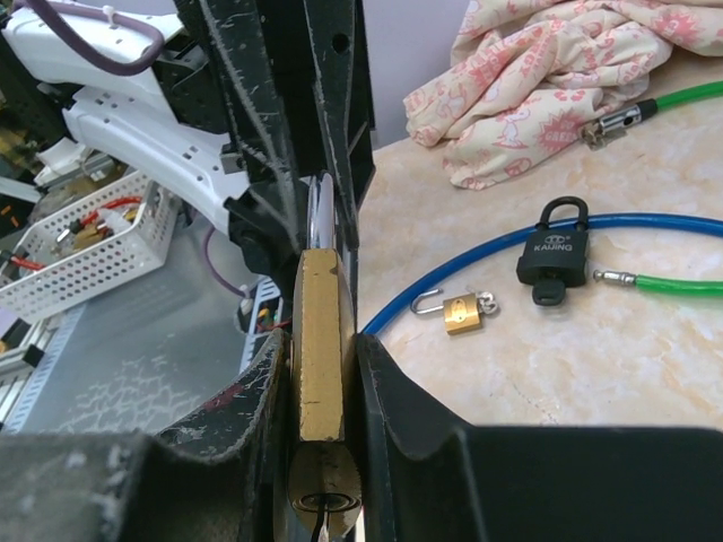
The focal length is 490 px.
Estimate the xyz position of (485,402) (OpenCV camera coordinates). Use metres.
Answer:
(0.098, 0.105, 0.391)

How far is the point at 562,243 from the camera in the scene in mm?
433

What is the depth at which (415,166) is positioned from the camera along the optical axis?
2.175ft

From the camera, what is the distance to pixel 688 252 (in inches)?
16.04

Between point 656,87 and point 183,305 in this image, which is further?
point 183,305

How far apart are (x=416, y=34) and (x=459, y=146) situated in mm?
218

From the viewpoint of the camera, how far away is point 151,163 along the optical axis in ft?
1.519

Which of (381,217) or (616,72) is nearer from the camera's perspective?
(616,72)

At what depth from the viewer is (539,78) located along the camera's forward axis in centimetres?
54.9

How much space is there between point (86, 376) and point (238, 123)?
1.811ft

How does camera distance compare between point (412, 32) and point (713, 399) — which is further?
point (412, 32)

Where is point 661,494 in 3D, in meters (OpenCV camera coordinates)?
(0.019, 0.014, 0.032)

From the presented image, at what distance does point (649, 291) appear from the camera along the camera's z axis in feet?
1.304

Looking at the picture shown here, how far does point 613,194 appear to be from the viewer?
19.04 inches

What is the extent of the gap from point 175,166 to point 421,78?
0.408 metres

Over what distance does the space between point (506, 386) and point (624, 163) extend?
27.8 cm

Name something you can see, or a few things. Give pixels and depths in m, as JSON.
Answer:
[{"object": "padlock", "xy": [322, 339], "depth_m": 0.104}]

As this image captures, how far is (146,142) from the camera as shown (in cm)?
45.8
